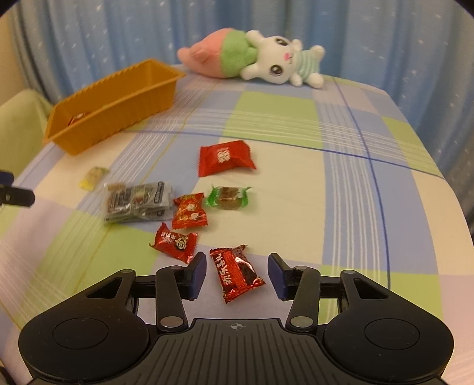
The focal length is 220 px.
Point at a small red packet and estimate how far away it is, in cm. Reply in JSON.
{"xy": [221, 157], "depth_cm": 24.9}
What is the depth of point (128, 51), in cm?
65.8
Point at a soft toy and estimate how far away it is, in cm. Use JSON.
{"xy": [282, 59], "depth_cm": 39.5}
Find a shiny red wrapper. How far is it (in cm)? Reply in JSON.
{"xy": [237, 276], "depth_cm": 16.5}
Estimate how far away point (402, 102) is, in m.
0.574
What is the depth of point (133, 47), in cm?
64.0
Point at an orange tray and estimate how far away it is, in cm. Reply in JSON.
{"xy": [115, 94], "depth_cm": 41.7}
